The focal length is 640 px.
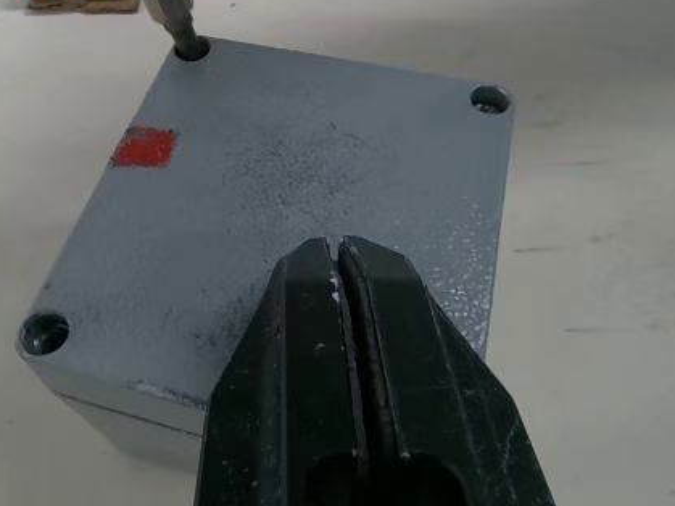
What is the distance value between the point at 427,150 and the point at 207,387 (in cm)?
5.9

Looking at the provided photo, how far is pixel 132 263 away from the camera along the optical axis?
0.332 ft

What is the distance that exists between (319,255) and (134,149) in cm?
4.6

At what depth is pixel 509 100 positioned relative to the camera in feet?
0.42

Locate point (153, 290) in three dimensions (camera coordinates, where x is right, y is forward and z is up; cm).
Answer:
(-2.9, 9.9, -0.6)

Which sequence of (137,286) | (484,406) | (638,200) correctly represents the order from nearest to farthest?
(484,406)
(137,286)
(638,200)

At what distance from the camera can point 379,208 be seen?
11.1 centimetres

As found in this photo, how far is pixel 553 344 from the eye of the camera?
14.4cm

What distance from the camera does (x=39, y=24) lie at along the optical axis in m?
0.20

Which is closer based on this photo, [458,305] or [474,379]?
[474,379]

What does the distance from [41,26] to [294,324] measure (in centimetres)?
17.8

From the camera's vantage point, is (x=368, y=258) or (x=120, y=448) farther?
(x=120, y=448)

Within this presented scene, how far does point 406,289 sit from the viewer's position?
0.248ft

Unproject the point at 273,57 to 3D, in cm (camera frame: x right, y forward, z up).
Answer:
(-1.3, 12.6, 4.0)

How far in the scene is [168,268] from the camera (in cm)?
10.1

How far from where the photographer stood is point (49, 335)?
0.318 feet

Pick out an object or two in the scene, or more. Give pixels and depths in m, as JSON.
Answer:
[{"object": "lid", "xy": [290, 211], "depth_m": 0.108}]

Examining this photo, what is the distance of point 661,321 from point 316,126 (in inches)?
3.60
